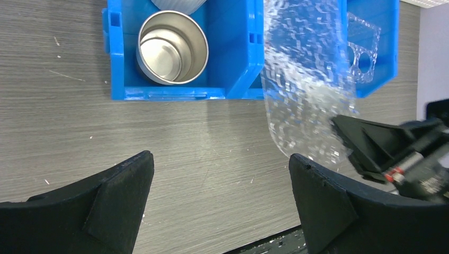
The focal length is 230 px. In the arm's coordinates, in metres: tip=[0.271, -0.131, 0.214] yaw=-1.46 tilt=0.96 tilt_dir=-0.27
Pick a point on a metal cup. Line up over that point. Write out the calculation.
Metal cup: at (172, 46)
Going straight down, the gripper lands at: (156, 140)
Gap right in the picture: about 0.017 m
Gap up in the picture: about 0.130 m
Picture right, in the arm's axes = (cos(yaw), sin(yaw)) = (cos(-1.46), sin(-1.46)) = (0.111, -0.994)
Picture up, in the arm's axes = (-sin(yaw), cos(yaw)) = (0.994, 0.111)
Move = gap right * picture right + gap up * picture up = 0.017 * (0.111, -0.994) + 0.130 * (0.994, 0.111) = (0.131, -0.002) m
New position = tip + move = (0.271, -0.131) + (0.131, -0.002) = (0.402, -0.133) m
Length of the move = sqrt(0.131^2 + (-0.002)^2) = 0.131 m
Lined up to begin with (within 0.02 m)? 0.131 >= 0.02, so no
